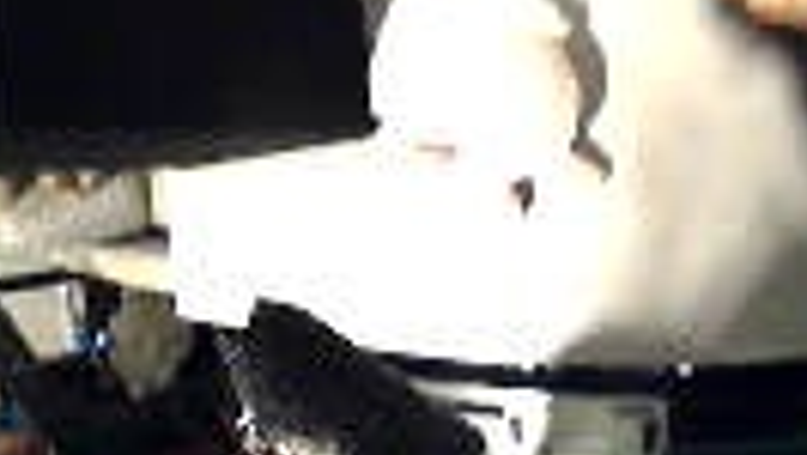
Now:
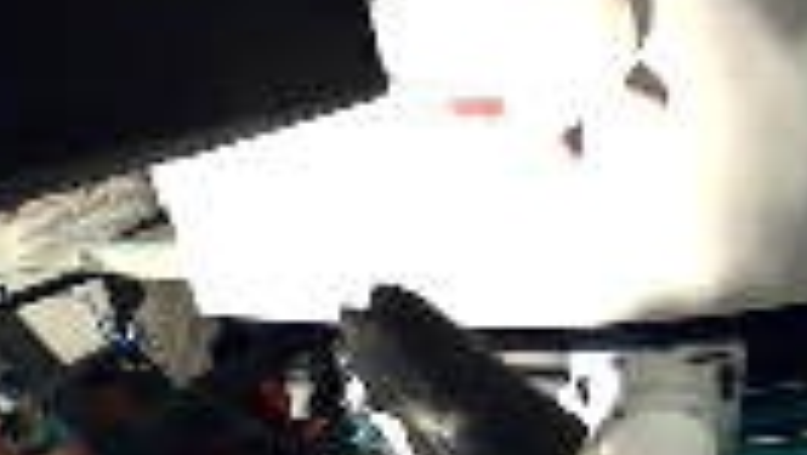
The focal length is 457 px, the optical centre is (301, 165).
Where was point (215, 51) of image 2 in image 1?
[237, 75]
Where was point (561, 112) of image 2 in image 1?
[513, 168]
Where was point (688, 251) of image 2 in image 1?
[619, 306]
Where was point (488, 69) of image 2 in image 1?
[456, 123]
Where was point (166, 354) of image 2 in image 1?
[131, 369]
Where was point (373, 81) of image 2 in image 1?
[361, 121]
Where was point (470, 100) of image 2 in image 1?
[438, 146]
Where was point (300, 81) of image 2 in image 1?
[301, 112]
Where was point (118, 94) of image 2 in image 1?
[159, 92]
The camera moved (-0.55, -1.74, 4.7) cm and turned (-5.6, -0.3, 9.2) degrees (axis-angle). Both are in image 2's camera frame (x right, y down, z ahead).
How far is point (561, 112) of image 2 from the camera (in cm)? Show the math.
Match in image 1: (513, 168)
Lens distortion: too large to triangulate
Depth ~ 18.3 cm
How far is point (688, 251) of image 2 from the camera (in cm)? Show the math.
Match in image 1: (619, 306)
Lens distortion: too large to triangulate
Depth ~ 20.9 cm
